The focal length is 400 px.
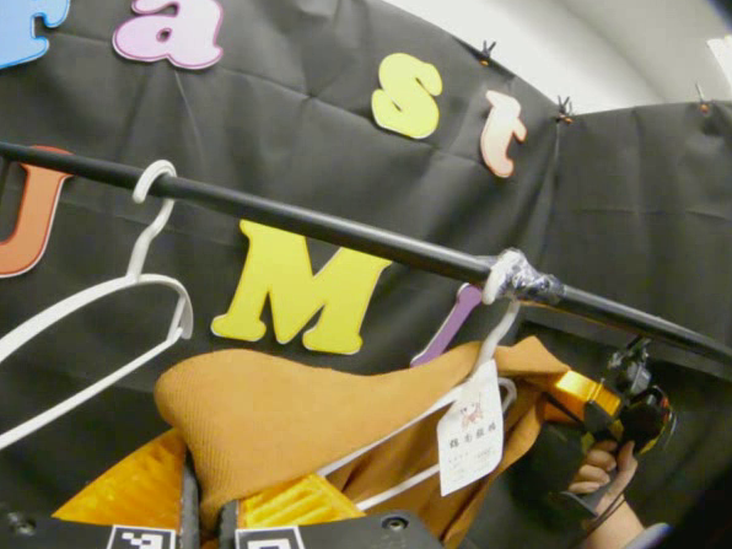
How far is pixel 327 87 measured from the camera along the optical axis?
2.122ft

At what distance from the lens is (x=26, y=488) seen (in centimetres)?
53.1

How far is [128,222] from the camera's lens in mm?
525

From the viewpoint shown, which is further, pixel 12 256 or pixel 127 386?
pixel 127 386

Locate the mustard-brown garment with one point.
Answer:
(276,415)

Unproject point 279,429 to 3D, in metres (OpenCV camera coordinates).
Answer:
(-0.023, 0.055, 0.113)

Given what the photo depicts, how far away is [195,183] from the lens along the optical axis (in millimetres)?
188

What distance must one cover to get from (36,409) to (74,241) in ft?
1.297

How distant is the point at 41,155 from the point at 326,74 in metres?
0.584

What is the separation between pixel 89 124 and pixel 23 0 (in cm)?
35.0

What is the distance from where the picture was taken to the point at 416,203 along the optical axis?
2.566ft

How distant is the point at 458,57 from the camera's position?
0.780m

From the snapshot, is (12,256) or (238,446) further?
(12,256)

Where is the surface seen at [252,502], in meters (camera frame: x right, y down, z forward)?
(-0.023, 0.069, 0.085)

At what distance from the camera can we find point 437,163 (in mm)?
794

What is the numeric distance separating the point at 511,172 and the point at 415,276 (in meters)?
0.396

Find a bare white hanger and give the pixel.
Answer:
(31, 354)

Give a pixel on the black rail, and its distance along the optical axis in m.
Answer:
[311, 226], 0.191 m

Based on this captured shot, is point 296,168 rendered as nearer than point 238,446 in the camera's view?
No

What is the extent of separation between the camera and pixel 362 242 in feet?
0.629
